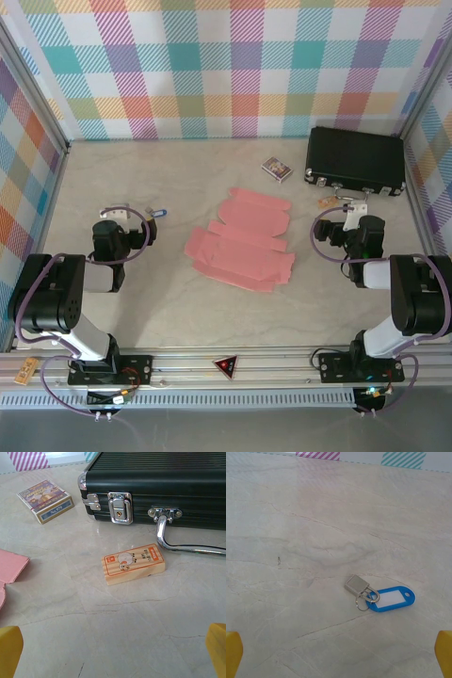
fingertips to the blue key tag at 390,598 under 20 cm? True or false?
True.

